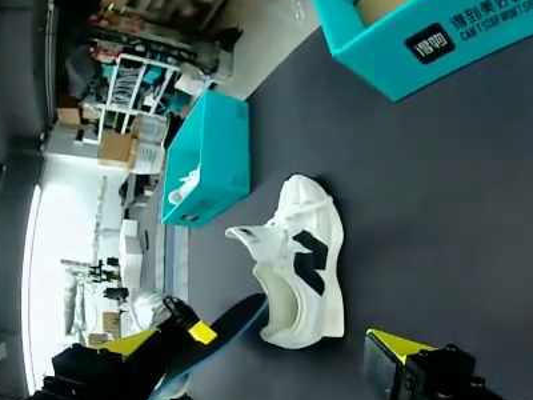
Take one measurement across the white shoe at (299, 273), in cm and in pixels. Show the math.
Real size ≈ 20.9 cm
Opposite edges: (277, 211), (322, 338)
Size in the image = √((322 - 277)² + (338 - 211)²) = 135 px
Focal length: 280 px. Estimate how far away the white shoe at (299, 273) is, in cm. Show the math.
Depth = focal length · real size / size in the image = 280 · 20.9 / 135 = 43.3 cm
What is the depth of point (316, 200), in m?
0.439
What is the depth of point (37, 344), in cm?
317.8
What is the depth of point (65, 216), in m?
3.889
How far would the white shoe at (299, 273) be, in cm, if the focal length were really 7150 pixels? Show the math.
Depth = focal length · real size / size in the image = 7150 · 20.9 / 135 = 1106.9 cm
